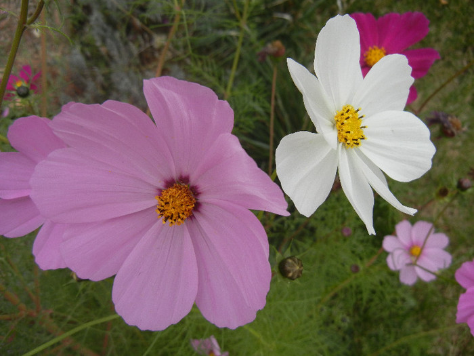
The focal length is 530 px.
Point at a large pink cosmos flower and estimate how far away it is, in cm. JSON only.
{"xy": [162, 205], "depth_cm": 17.0}
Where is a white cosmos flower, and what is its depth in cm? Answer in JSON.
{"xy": [353, 127], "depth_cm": 17.7}
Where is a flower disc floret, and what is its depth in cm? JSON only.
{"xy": [349, 126], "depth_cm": 17.7}
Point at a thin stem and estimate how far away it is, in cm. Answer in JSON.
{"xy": [272, 121], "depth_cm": 23.6}
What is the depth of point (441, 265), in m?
0.295
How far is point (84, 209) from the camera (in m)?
0.161
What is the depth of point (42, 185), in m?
0.155
